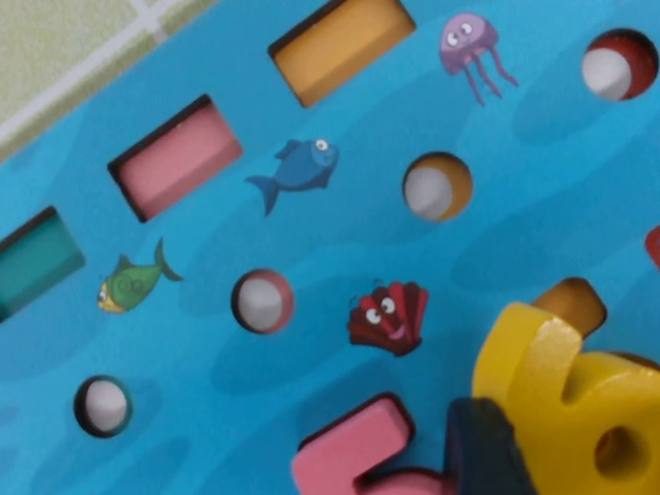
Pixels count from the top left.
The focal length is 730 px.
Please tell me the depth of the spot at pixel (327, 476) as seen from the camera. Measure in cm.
12.4 cm
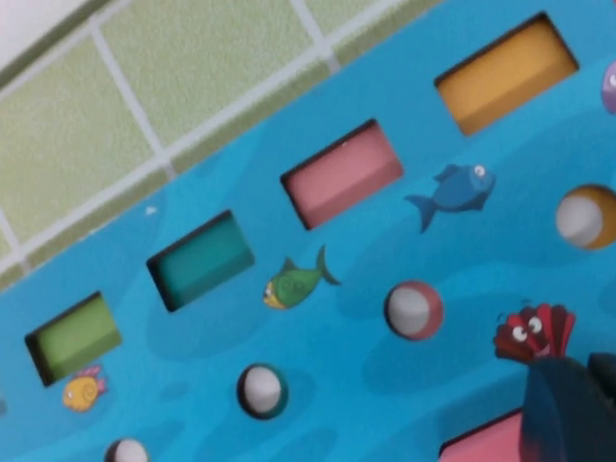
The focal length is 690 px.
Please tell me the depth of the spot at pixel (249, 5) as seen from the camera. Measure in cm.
15.6 cm
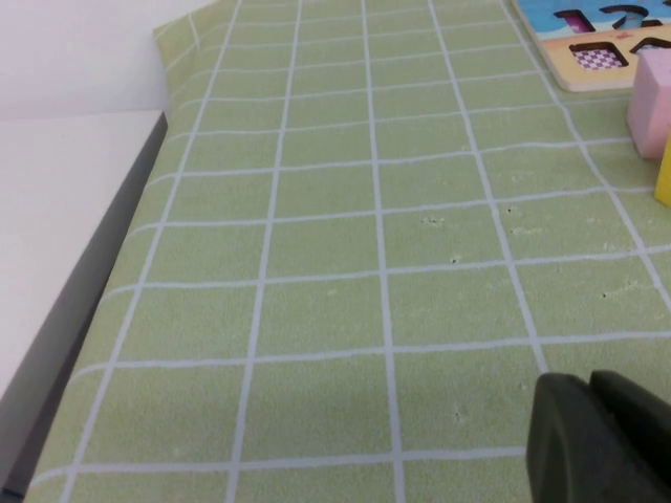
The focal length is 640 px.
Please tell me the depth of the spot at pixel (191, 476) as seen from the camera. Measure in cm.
19.1 cm
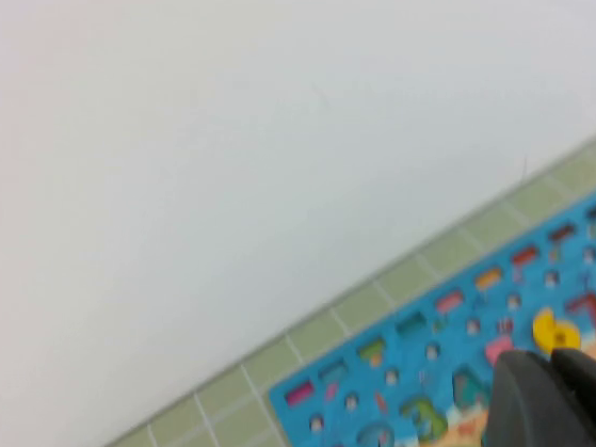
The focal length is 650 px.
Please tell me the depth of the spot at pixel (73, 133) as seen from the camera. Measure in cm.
41.6 cm
